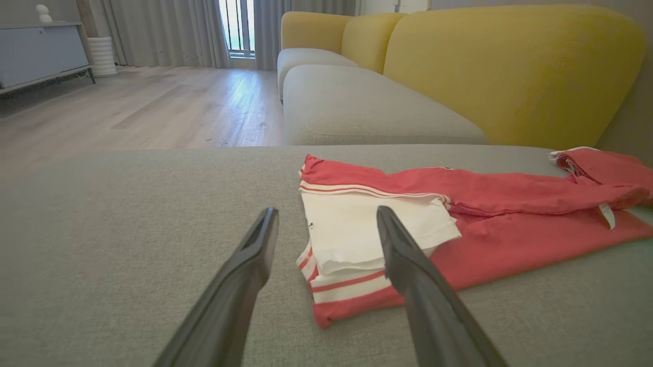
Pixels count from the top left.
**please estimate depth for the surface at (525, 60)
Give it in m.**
About 0.634 m

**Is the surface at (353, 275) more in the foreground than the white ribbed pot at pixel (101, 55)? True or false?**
True

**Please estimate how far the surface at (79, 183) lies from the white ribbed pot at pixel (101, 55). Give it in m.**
About 3.054 m

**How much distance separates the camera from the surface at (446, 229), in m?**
About 0.210 m

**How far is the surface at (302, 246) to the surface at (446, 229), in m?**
About 0.125 m

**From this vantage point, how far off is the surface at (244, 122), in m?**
About 1.580 m

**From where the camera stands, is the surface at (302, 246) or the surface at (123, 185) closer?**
The surface at (302, 246)

